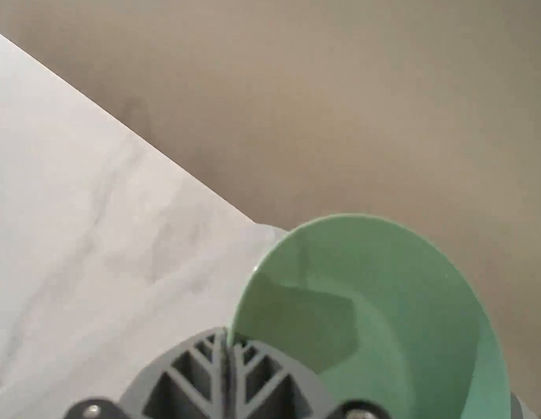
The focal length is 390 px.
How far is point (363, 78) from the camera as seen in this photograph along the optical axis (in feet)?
2.965

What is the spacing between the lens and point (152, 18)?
1.057 m

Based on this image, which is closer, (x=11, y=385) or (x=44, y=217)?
(x=11, y=385)

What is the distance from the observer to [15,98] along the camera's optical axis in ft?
2.405

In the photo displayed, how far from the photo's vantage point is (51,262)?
454 mm

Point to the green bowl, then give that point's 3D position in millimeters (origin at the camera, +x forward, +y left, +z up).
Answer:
(384,334), at (179, -54, -58)

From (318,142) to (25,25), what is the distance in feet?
3.768

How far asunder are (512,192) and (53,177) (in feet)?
3.060

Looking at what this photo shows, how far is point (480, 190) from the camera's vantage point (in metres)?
0.872

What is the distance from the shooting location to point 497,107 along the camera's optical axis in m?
0.816

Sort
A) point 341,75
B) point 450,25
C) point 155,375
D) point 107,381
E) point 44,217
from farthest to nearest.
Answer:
point 341,75
point 450,25
point 44,217
point 107,381
point 155,375

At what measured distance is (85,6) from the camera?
3.704 feet

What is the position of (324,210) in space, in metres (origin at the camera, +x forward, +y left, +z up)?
(1.021, -0.144, -0.001)

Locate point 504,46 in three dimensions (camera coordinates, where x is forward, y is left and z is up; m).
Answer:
(0.778, -0.493, 0.344)

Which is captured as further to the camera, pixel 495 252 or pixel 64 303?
pixel 495 252

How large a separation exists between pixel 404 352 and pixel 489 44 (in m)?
0.841

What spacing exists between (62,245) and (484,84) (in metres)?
0.869

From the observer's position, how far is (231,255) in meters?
0.660
